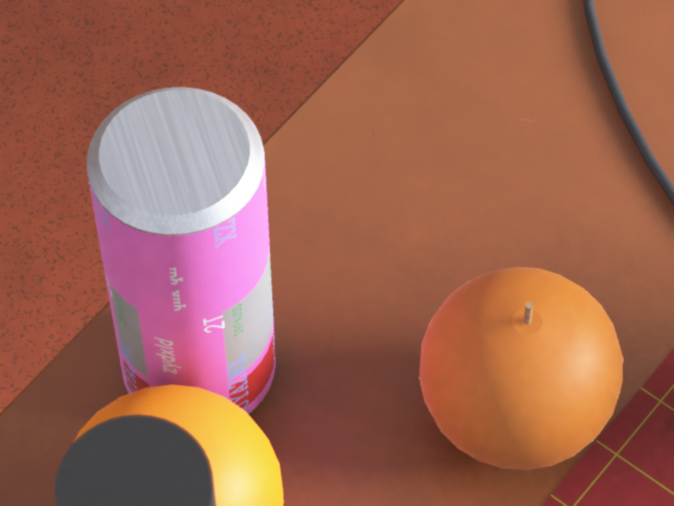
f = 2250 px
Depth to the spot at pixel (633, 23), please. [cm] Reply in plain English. The range from the camera to the spot at pixel (633, 23) is 86.0 cm.
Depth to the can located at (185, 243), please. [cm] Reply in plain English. The range from the camera to the can located at (185, 243) is 66.1 cm.
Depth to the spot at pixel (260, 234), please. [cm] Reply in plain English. The range from the camera to the spot at pixel (260, 234) is 68.9 cm.
